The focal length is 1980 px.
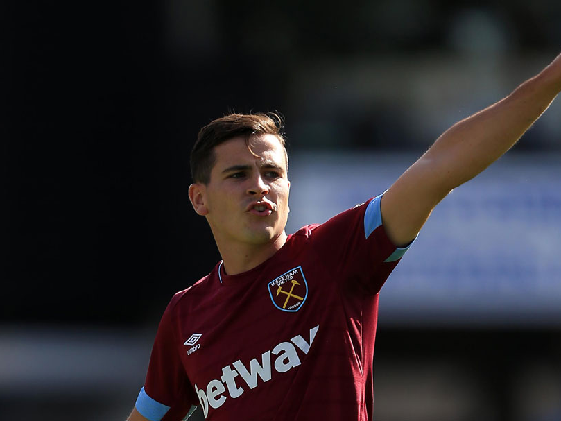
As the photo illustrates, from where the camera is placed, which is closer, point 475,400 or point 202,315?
point 202,315

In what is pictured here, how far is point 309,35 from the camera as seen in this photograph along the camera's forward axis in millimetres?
30532

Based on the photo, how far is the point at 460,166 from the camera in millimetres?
6891

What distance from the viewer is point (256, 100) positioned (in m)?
26.2

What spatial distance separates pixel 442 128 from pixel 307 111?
6.68ft

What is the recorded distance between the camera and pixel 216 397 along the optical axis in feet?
26.6

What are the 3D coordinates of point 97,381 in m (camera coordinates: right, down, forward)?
(-2.64, 2.47, 28.51)

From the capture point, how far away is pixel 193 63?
87.7 ft

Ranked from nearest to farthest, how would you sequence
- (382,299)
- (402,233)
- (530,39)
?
(402,233) → (382,299) → (530,39)

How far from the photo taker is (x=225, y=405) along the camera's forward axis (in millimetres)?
7996

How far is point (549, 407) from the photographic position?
29.3 meters

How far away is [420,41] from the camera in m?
30.6

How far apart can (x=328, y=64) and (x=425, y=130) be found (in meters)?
2.67

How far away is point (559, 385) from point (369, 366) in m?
22.1

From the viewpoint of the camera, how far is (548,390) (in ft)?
97.1

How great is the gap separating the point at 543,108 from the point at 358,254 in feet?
3.77

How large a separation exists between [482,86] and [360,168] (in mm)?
3728

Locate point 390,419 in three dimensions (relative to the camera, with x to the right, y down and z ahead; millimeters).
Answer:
(1645, 3124, 29517)

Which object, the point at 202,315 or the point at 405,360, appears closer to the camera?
the point at 202,315

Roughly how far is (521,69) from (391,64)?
262 cm

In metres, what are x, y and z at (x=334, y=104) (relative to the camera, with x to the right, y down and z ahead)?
(0.80, -1.57, 29.31)

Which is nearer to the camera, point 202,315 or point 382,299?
point 202,315

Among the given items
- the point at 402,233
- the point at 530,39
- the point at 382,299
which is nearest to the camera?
the point at 402,233
